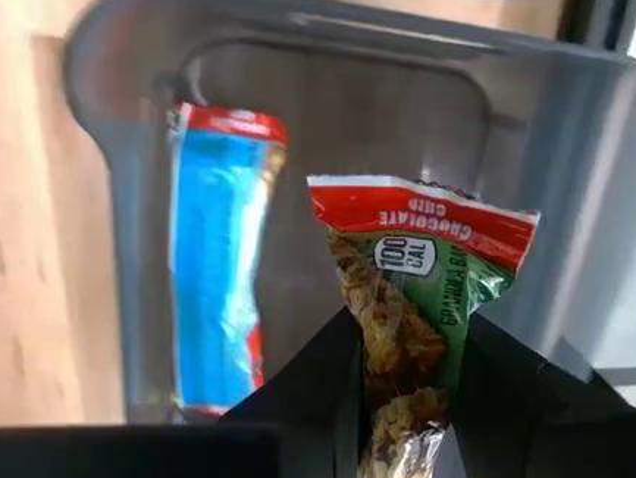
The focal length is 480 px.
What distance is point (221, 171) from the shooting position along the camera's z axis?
164mm

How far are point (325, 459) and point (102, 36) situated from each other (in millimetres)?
154

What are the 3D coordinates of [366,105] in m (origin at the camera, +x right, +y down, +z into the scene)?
(0.018, -0.049, 0.175)

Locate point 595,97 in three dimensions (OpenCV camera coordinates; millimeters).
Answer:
(112, -57, 184)

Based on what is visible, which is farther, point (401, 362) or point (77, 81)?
point (77, 81)

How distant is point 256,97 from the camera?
17.0 cm

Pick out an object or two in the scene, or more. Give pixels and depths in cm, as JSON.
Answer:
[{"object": "bright blue wrapped bar", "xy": [213, 268], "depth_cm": 17.4}, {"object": "green-and-red wrapped granola bar", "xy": [407, 311], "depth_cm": 8.1}]

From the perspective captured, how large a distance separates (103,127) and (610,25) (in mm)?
190

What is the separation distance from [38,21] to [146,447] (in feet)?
0.528

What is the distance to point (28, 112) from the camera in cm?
16.2

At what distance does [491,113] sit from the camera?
0.184 m

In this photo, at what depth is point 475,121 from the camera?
184mm

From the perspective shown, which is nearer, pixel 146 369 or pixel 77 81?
pixel 77 81

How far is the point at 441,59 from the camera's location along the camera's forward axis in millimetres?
172

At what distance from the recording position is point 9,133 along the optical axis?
6.46 inches

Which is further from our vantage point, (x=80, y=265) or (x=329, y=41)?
(x=80, y=265)

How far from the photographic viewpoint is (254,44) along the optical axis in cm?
16.3

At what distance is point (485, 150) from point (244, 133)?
3.79 inches
